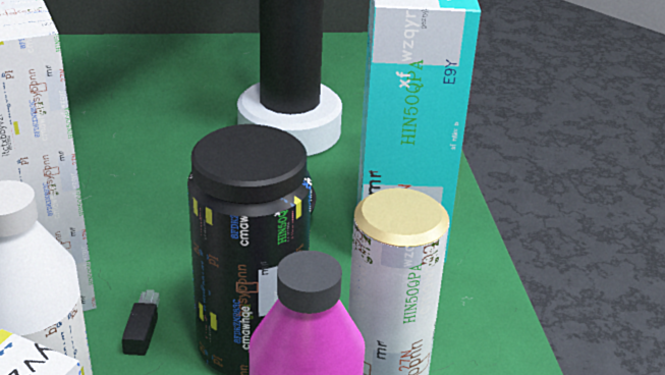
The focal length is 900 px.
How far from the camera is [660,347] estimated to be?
76.72 inches

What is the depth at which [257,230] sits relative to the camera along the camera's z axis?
505 mm

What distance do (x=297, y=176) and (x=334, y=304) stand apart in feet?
0.354

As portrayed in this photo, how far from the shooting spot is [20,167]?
54.5 cm

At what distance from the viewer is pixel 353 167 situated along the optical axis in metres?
0.784

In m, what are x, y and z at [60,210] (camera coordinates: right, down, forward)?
(-0.169, 0.014, 0.572)

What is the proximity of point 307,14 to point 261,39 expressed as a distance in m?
0.050

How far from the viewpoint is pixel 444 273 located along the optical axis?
2.196 ft

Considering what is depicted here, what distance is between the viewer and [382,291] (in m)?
0.503

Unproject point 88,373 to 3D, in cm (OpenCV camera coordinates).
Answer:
(-13.8, 10.5, 51.8)

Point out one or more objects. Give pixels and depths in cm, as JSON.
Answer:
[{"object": "bottle", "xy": [307, 354], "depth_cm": 42.0}, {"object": "plug", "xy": [141, 324], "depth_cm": 59.3}, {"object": "box", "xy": [417, 83], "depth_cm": 59.4}, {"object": "jar", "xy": [242, 232], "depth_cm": 50.5}]

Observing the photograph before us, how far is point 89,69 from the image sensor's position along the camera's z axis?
914 millimetres

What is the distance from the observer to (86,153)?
2.580 ft
